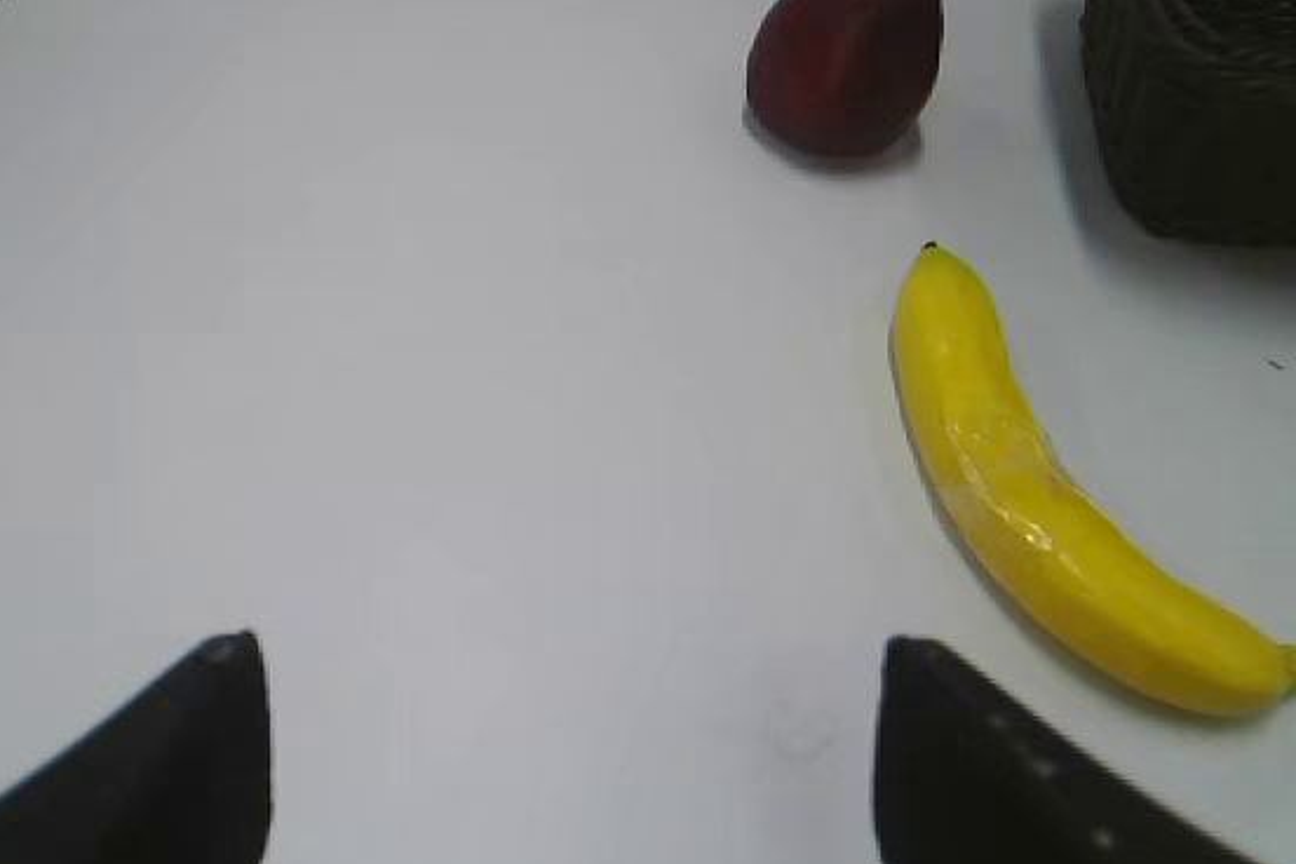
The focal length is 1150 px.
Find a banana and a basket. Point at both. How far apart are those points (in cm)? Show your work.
Banana: at (1048, 545), depth ≈ 36.4 cm
Basket: at (1189, 22), depth ≈ 38.7 cm
Gap in the image plane ≈ 18.1 cm
Depth gap = 38.7 - 36.4 = 2.3 cm
Total distance = sqrt(gap in the image plane^2 + depth gap^2) = sqrt(18.1^2 + 2.3^2) = 18.2 cm
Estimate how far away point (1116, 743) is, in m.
0.364
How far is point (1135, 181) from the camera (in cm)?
46.0
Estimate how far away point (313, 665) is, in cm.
36.6
